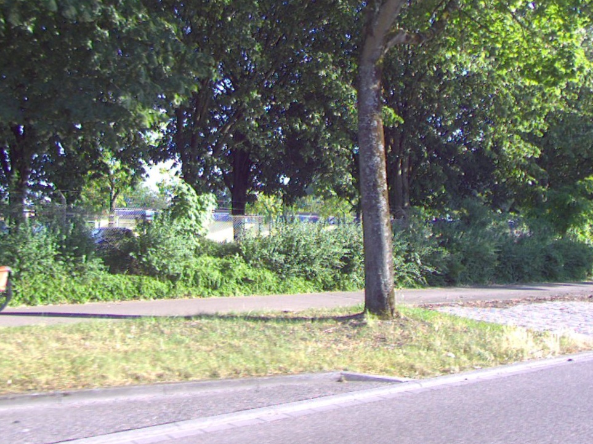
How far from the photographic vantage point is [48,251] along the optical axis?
11.6m

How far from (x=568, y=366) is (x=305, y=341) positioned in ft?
10.4

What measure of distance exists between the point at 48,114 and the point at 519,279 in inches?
626

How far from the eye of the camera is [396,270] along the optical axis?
17.7 meters

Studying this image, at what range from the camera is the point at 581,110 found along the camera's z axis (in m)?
23.8

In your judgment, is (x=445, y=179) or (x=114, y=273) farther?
(x=445, y=179)

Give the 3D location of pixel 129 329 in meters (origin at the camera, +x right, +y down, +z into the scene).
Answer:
(-2.38, 1.48, 8.36)

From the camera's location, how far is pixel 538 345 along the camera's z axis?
29.4 ft

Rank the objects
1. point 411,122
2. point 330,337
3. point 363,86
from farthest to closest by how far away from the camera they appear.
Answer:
point 411,122 > point 363,86 > point 330,337

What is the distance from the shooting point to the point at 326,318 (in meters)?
9.97

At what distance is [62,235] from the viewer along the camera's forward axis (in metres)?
12.1

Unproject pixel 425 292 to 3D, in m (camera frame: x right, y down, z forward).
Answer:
(3.07, 1.66, 15.46)

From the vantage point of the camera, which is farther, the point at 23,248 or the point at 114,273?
the point at 114,273

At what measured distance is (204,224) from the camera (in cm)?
1524

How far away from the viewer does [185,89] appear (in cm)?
991

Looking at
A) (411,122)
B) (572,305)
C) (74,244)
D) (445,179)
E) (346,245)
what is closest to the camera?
(74,244)

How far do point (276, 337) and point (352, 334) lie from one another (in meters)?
1.37

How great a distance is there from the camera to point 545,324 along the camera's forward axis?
11.5 meters

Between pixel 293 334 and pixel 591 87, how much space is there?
18931 mm

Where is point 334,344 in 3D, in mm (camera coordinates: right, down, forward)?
(484, 1584, 8328)

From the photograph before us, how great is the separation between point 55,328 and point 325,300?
6.22m

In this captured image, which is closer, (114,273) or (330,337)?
(330,337)

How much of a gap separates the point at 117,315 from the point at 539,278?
51.8 feet
